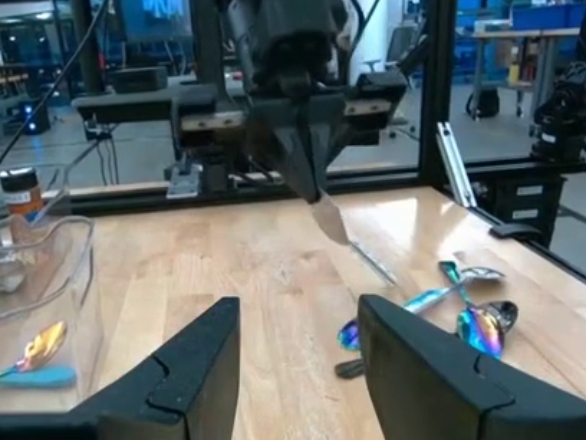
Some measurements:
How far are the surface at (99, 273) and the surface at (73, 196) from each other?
29.0 cm

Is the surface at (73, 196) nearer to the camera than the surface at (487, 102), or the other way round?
the surface at (73, 196)

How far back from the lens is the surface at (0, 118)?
460.4 cm

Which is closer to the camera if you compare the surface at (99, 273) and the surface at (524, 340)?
the surface at (524, 340)

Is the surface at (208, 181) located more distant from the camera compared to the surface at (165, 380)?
yep

